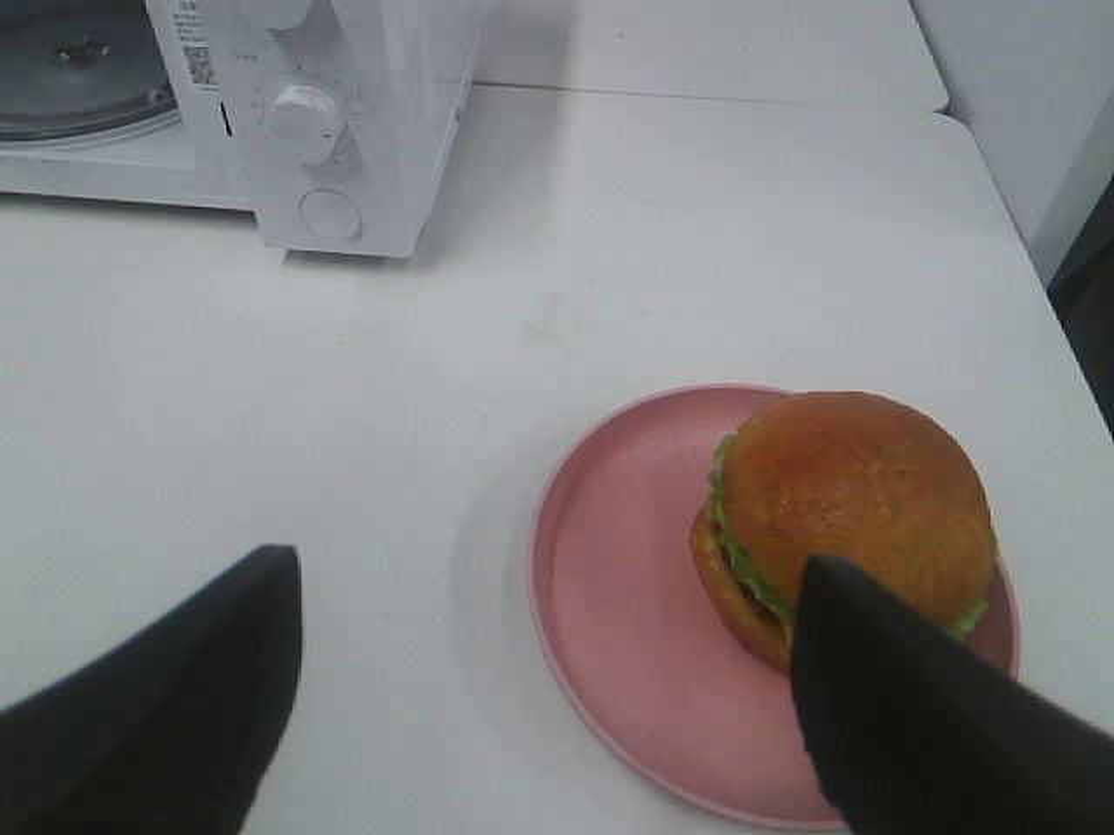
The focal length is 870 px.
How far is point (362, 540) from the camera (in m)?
0.405
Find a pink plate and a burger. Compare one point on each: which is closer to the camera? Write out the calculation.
Pink plate: pixel (620, 574), depth ~ 38.4 cm
Burger: pixel (843, 494), depth ~ 30.2 cm
Comparison: 30.2 < 38.4
Closer: burger
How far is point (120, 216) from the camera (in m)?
0.568
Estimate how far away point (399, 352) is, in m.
0.491
